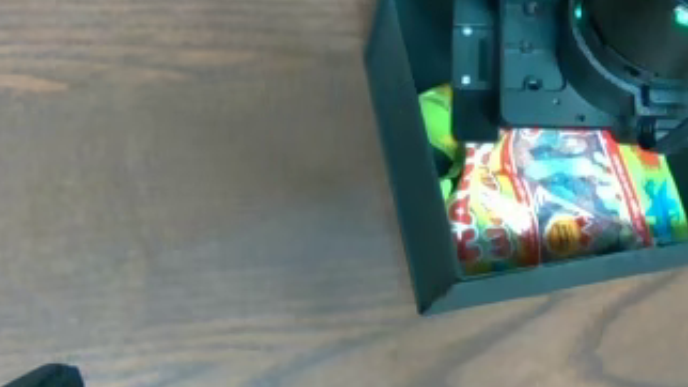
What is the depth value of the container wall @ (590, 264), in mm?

Roughly 365 mm

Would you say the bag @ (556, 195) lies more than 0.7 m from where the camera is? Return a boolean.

False

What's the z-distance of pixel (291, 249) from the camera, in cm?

Roughly 41.7 cm

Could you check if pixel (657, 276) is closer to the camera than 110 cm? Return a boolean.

True

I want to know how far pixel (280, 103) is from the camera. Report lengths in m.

Roughly 0.450 m

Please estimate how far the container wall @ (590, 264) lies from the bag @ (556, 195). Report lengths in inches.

Roughly 1.8 in

